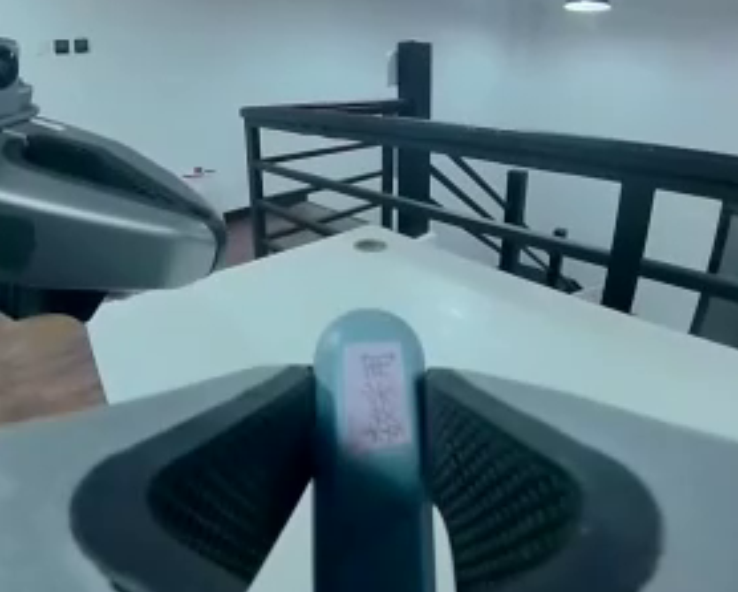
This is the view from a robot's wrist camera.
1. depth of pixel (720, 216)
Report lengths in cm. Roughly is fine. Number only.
464
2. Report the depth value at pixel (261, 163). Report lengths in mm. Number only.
1654
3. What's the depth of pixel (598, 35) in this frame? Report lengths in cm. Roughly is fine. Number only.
459
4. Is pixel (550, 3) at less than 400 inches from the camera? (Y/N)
Y
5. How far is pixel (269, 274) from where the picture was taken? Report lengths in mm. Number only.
717
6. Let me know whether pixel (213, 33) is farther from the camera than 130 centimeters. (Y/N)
Y
